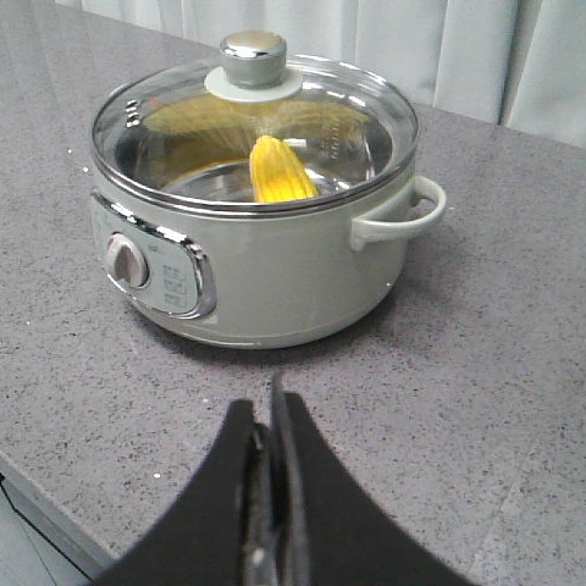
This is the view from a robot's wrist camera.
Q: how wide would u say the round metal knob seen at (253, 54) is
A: ~0.043 meters
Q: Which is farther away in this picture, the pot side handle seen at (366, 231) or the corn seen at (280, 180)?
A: the corn
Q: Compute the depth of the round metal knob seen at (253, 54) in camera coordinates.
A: ~0.397 meters
